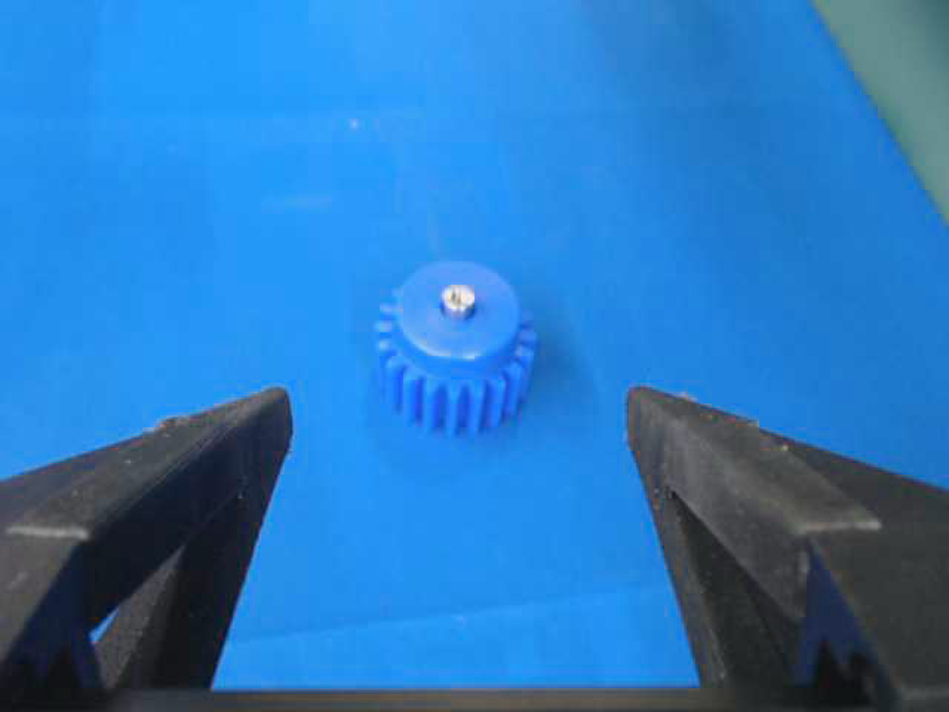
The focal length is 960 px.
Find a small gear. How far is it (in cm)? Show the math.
Position in the image: (455, 340)
Edge pixels: (455, 263), (455, 432)
Apparent size = 432 - 263 = 169 px
True size ≈ 6.7 cm
Distance = focal length * true size / apparent size = 960 * 6.7 / 169 = 38.1 cm
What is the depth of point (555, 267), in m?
0.446
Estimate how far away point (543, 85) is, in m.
0.526
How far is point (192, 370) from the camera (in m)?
0.397
